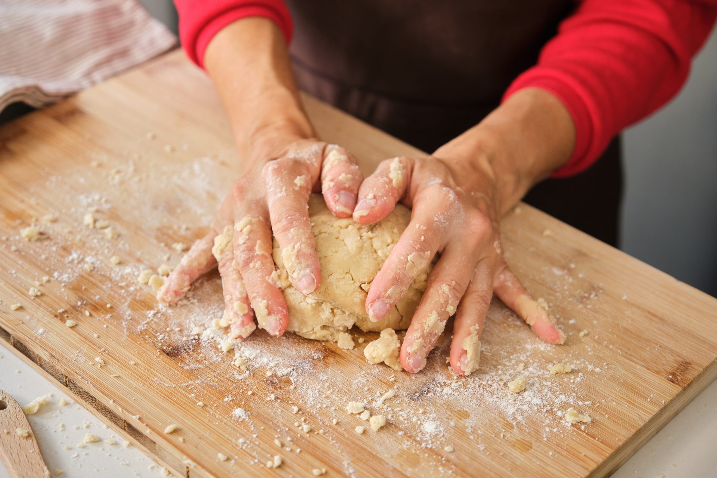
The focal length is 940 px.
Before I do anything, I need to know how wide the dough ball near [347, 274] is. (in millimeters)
130 mm
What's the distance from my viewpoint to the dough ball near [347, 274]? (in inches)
29.5 in
